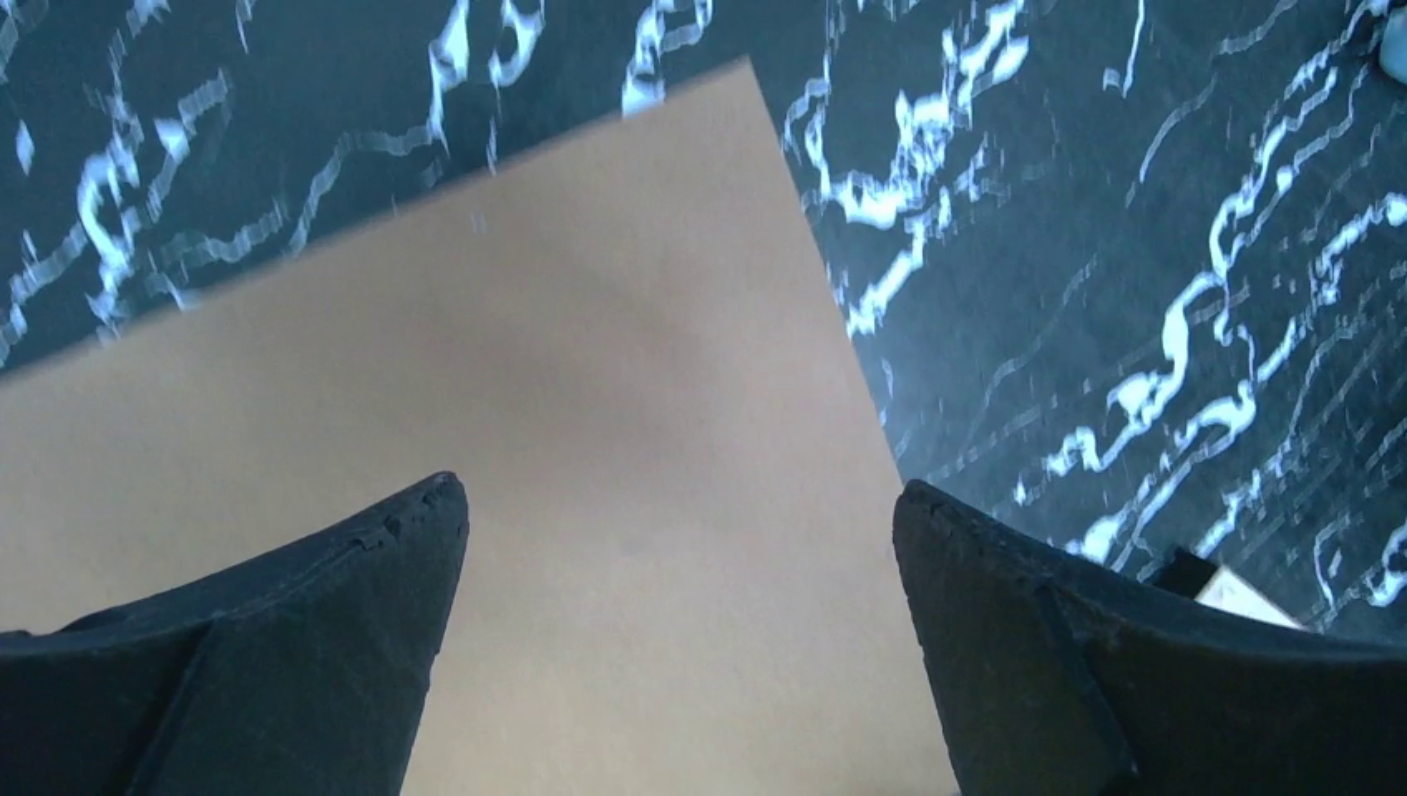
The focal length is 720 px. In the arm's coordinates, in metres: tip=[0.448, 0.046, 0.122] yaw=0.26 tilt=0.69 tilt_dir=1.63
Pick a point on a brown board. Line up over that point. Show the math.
Brown board: pixel (564, 339)
Going straight down, the gripper lands at: (632, 395)
Offset right in the image ≈ -0.022 m
Offset up in the image ≈ 0.020 m
Image right, in the arm's axes = (cos(yaw), sin(yaw)) = (cos(0.26), sin(0.26)) = (0.966, 0.257)
Image up, in the arm's axes = (-sin(yaw), cos(yaw)) = (-0.257, 0.966)
Move = offset right × image right + offset up × image up = -0.022 × (0.966, 0.257) + 0.020 × (-0.257, 0.966) = (-0.026, 0.014) m
New position = tip + move = (0.448, 0.046) + (-0.026, 0.014) = (0.422, 0.060) m
Distance to move = √((-0.026)² + 0.014²) = 0.030 m
Lined up before moving (within 0.02 m)? 0.030 ≥ 0.02, so no
